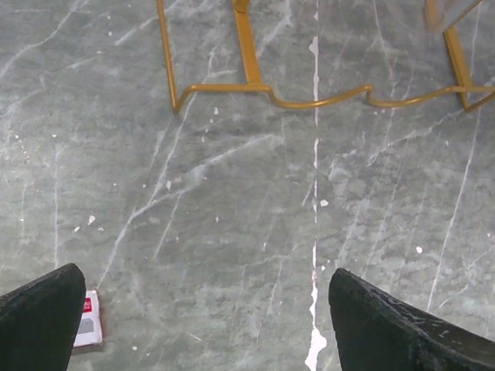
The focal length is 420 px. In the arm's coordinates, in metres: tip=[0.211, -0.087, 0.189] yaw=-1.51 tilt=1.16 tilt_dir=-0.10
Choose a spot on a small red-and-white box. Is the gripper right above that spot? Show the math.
Small red-and-white box: pixel (91, 333)
Where the gripper would land: (134, 302)
Offset right in the image ≈ -0.030 m
Offset up in the image ≈ -0.023 m
Image right, in the arm's axes = (cos(yaw), sin(yaw)) = (cos(-1.51), sin(-1.51)) = (0.061, -0.998)
Image up, in the arm's axes = (-sin(yaw), cos(yaw)) = (0.998, 0.061)
Move = offset right × image right + offset up × image up = -0.030 × (0.061, -0.998) + (-0.023) × (0.998, 0.061) = (-0.025, 0.029) m
New position = tip + move = (0.211, -0.087) + (-0.025, 0.029) = (0.186, -0.058) m
Distance to move = √((-0.025)² + 0.029²) = 0.038 m
Lined up (within 0.02 m)? 0.038 ≥ 0.02, so no
